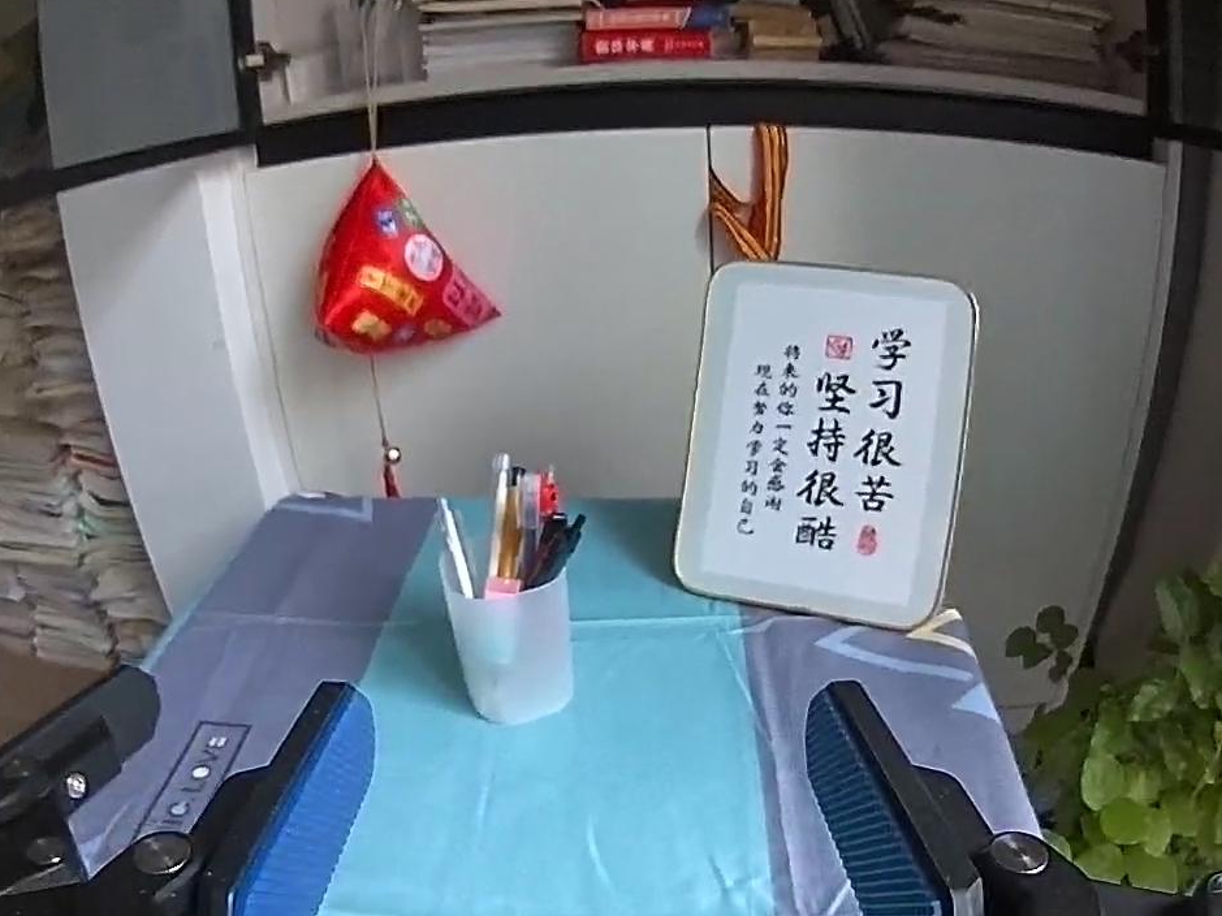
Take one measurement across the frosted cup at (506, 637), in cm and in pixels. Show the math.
True span ≈ 6.6 cm
Edge pixels: (455, 641), (570, 633)
Apparent span = sqrt((570 - 455)^2 + (641 - 633)^2) = 115 px
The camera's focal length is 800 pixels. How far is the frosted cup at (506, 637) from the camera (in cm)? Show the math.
Distance = focal length * true span / apparent span = 800 * 6.6 / 115 = 45.9 cm
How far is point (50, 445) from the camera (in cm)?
106.9
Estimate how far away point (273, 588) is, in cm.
60.3
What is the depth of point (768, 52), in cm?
75.9
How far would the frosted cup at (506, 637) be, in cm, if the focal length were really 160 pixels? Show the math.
Distance = focal length * true span / apparent span = 160 * 6.6 / 115 = 9.2 cm
